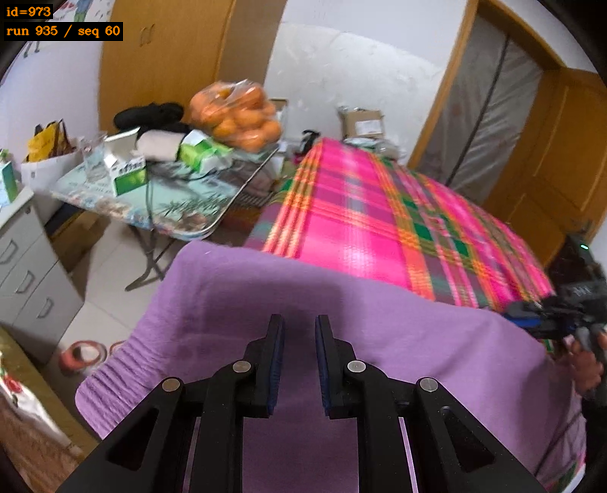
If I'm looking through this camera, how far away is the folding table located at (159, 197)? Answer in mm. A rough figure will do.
414
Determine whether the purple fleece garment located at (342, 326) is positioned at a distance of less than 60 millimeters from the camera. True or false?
False
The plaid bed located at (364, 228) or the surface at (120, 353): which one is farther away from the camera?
plaid bed located at (364, 228)
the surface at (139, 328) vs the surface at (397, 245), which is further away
surface at (397, 245)
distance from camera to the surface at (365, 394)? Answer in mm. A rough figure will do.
63
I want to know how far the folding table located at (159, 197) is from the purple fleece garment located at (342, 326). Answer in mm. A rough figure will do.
456
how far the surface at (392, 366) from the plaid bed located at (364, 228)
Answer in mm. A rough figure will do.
167
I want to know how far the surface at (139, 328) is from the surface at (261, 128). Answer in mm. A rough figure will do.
677
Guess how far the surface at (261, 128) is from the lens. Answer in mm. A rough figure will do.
626
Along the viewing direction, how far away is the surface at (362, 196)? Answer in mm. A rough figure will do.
321
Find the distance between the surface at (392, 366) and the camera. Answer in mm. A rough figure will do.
139
